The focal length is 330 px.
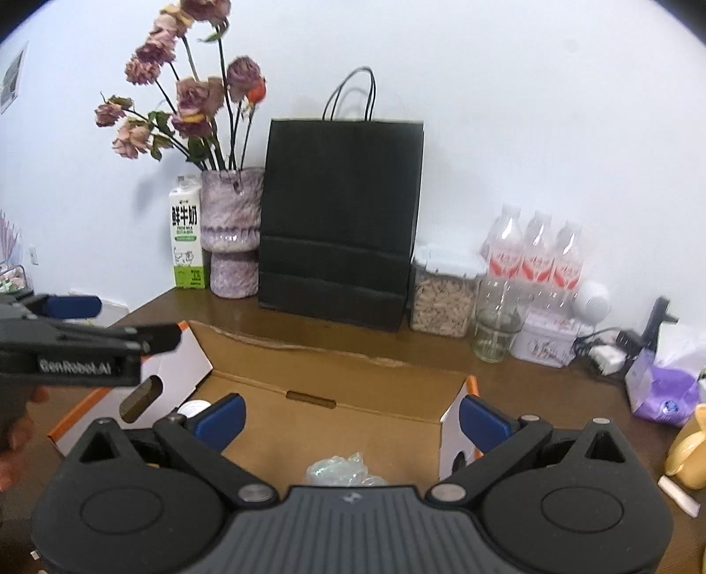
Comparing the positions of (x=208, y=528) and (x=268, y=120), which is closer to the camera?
(x=208, y=528)

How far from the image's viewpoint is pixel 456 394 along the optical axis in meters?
0.322

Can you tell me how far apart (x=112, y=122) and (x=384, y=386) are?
0.687 meters

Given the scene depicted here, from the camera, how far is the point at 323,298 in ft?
1.767

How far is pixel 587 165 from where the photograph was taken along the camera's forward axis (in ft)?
1.409

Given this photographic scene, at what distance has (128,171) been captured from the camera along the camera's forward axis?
26.01 inches

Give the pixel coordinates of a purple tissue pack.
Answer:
(662, 389)

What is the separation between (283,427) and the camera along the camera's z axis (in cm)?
32.4

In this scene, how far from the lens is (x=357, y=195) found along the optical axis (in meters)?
0.464

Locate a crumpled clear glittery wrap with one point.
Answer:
(342,468)

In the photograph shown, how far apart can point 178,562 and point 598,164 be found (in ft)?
2.248

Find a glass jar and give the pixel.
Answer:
(497, 327)

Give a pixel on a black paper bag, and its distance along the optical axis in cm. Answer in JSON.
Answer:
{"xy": [340, 221], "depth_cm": 48.7}

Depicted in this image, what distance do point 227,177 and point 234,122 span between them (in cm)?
9.7

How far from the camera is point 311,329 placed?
52.0cm

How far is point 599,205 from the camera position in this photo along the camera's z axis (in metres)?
0.451

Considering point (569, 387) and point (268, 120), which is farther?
point (268, 120)

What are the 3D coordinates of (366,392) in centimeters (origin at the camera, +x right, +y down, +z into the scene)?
(1.4, 7.7, 34.4)

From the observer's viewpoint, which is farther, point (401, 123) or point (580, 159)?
point (580, 159)

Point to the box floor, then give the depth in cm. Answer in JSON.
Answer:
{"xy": [331, 424], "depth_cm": 33.4}

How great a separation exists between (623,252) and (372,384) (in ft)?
1.830

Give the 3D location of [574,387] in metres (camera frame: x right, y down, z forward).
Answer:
(0.334, 0.103, 0.410)

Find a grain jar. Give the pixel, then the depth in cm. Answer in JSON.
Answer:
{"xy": [441, 296], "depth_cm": 49.8}
